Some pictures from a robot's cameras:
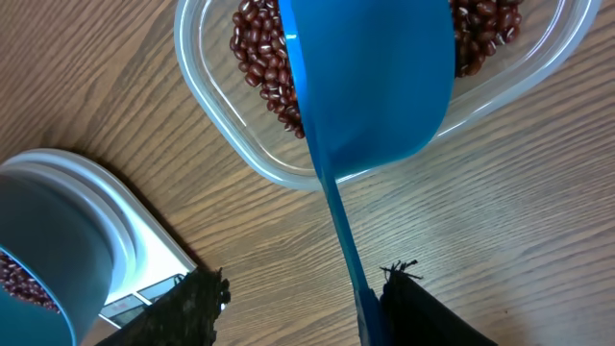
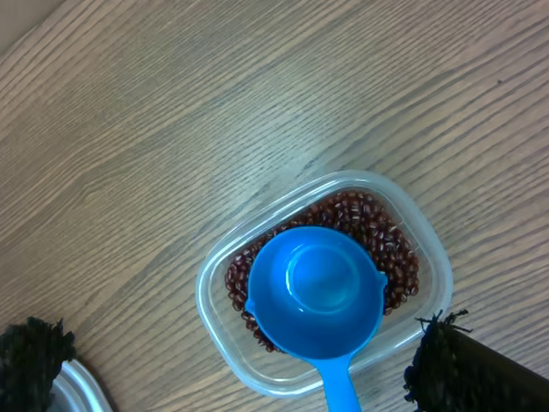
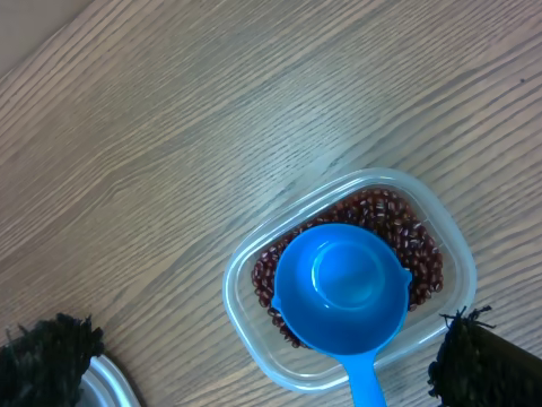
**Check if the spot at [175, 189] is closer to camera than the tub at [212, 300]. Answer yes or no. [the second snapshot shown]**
No.

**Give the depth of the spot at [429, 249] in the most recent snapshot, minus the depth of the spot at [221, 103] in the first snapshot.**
9.6 cm.

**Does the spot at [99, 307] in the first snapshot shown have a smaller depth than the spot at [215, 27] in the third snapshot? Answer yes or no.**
Yes.

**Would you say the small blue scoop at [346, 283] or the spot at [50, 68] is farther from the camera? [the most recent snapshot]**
The spot at [50, 68].

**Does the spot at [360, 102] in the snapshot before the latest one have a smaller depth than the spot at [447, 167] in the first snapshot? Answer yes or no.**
No.

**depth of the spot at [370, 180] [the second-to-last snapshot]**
24.0 cm.

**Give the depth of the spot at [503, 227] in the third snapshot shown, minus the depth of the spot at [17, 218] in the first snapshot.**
8.9 cm.

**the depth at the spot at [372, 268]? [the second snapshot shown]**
24.3 cm.

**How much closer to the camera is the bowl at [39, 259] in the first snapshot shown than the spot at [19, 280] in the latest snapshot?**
18.3 cm.

